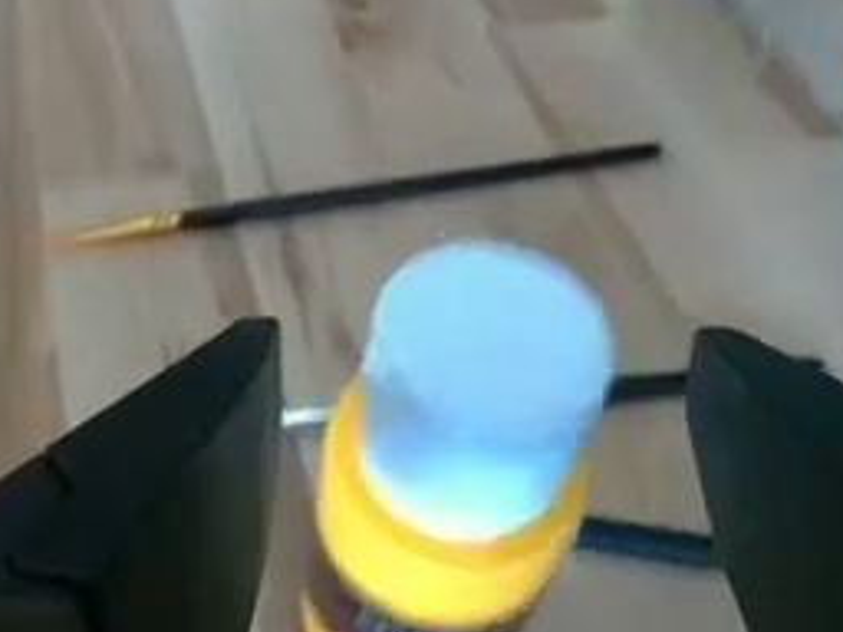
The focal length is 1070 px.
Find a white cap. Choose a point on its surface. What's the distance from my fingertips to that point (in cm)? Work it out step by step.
Where the fingertips would meet: pixel (497, 392), depth ≈ 11.0 cm
White cap: pixel (492, 334), depth ≈ 11.6 cm
Ahead = object depth − fingertip depth = 11.6 − 11.0 = 0.6 cm
Right of the fingertips ≈ 0.0 cm
Down from the fingertips ≈ -0.5 cm
Distance = √(ahead² + right² + down²) = √(0.6² + 0.0² + (-0.5)²) = 0.8 cm
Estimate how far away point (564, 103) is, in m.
0.30
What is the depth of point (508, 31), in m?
0.32
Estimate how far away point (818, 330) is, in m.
0.25
